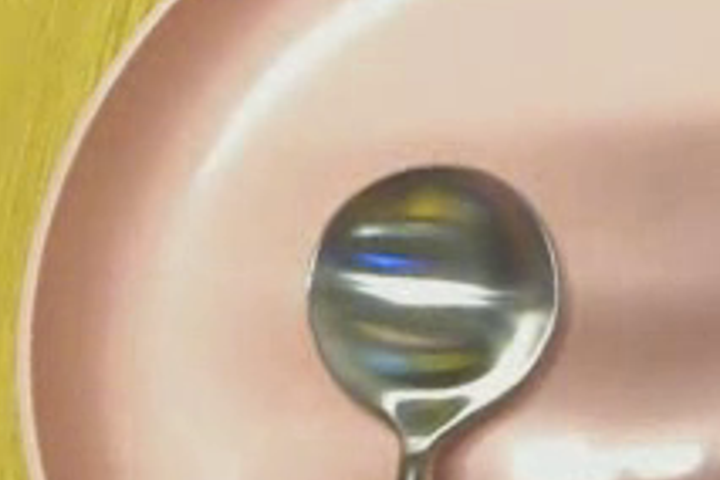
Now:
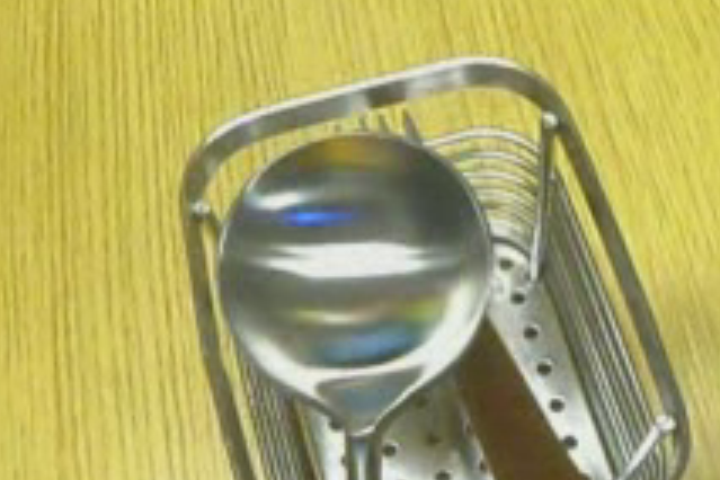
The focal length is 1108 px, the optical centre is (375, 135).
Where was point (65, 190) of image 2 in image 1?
out of view
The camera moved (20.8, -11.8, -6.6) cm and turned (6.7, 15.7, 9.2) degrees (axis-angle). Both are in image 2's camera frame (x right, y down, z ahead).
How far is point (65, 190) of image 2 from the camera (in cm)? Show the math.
Same point in image 1: out of view, so can't triangulate
Estimated depth ≈ 32.2 cm
